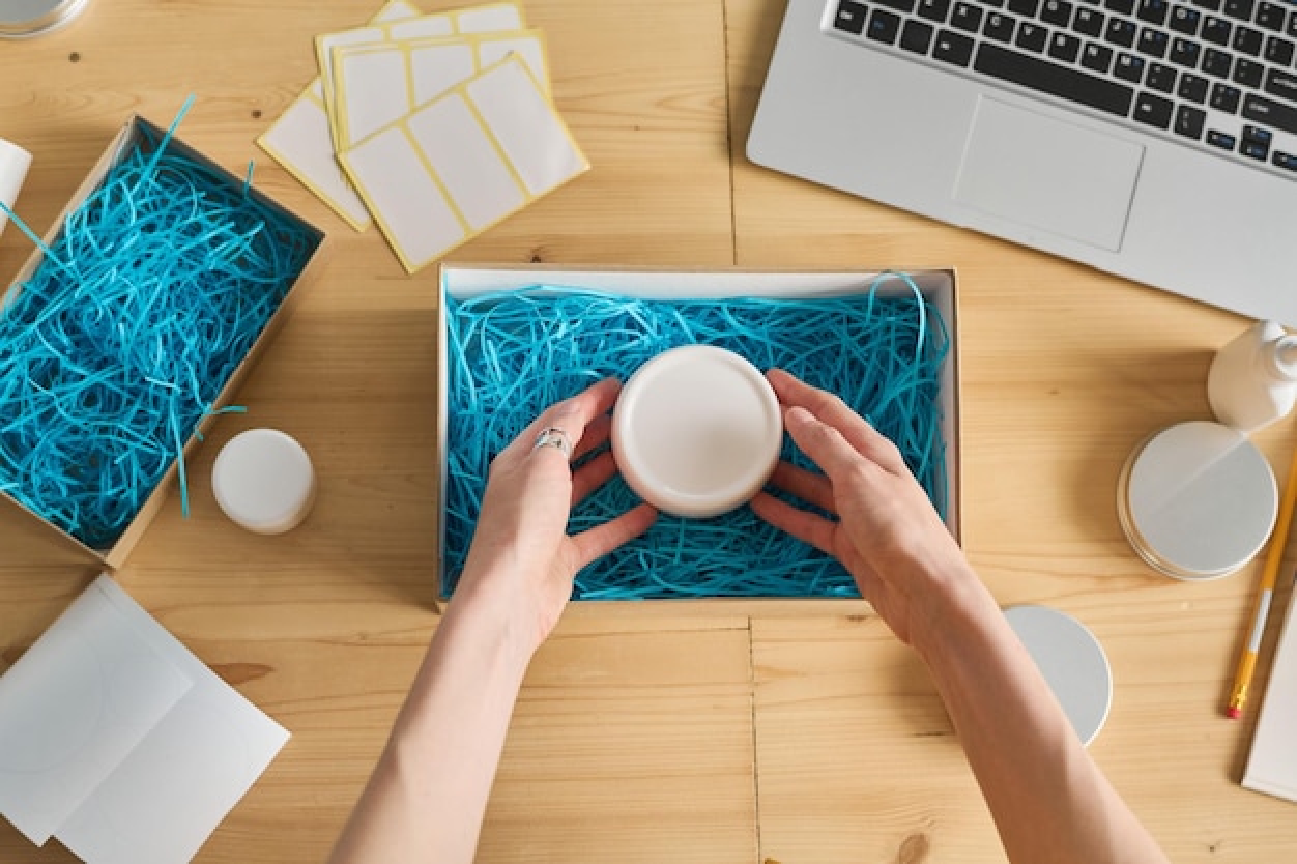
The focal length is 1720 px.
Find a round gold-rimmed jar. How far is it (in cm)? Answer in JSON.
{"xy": [1196, 500], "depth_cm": 96.3}
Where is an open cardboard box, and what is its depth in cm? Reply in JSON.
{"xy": [703, 289], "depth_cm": 95.6}
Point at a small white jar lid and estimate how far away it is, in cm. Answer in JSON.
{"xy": [697, 432], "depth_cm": 91.6}
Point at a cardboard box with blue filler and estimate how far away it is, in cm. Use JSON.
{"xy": [649, 320], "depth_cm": 96.3}
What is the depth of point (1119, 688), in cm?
95.9
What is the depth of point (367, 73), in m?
0.998
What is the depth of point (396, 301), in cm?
98.0
